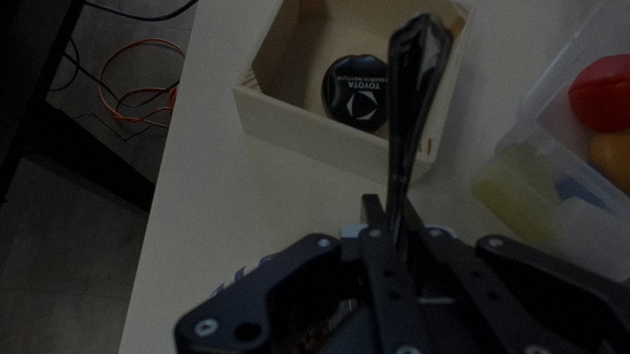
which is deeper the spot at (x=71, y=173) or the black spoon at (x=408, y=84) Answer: The spot at (x=71, y=173).
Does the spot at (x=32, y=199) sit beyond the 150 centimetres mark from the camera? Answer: No.
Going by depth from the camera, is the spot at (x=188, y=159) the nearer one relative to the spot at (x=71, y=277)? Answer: Yes.
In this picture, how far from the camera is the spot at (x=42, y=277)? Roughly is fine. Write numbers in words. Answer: One hundred three centimetres.
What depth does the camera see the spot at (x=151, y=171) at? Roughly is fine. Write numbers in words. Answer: One hundred thirteen centimetres.
